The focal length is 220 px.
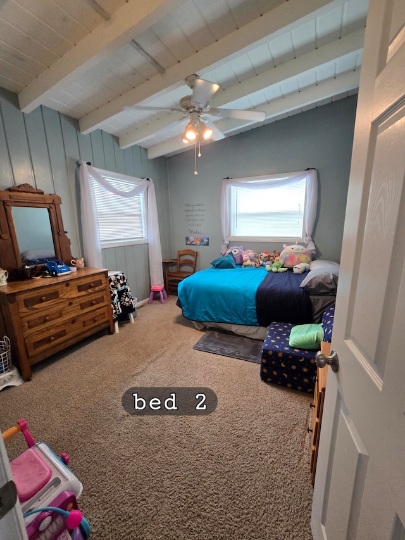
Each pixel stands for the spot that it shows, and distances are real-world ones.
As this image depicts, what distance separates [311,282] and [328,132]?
2.34 meters

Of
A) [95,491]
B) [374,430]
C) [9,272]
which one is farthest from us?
[9,272]

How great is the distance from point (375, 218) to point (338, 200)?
3178mm

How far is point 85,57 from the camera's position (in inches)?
63.8

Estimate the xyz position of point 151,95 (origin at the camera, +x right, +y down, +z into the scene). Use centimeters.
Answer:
(-49, -168, 212)

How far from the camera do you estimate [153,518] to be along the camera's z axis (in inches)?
41.2

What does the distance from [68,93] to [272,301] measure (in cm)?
295

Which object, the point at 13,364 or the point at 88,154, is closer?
the point at 13,364

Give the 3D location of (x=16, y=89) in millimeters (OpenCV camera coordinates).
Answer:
(-1764, -1713, 2084)

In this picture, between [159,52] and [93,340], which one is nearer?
[159,52]

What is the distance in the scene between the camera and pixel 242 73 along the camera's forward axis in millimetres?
2201

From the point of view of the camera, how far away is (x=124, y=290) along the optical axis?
9.98ft

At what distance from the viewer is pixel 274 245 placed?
373 cm

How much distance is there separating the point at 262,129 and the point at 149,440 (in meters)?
4.11

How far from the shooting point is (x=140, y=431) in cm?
148

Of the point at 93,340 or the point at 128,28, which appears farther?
the point at 93,340

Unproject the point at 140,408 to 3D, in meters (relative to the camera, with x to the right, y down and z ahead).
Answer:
(-0.48, 1.05, 1.67)

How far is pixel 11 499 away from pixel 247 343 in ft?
7.54

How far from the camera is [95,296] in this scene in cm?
253

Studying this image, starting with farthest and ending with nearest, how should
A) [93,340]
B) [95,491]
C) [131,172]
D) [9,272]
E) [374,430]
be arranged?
[131,172], [93,340], [9,272], [95,491], [374,430]

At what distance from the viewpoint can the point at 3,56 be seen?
171cm

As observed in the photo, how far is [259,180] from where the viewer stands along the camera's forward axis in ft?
12.0

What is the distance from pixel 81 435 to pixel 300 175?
3890 mm
